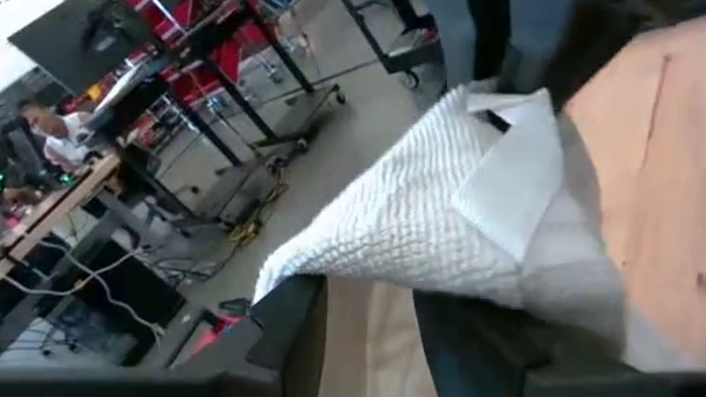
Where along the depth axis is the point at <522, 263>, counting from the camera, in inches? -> roughly 2.9 inches
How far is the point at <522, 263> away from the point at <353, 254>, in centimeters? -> roughly 2.9 centimeters
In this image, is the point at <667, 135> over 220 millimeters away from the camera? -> yes
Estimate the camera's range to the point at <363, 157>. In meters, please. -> roughly 2.404 meters
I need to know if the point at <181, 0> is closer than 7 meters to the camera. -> yes
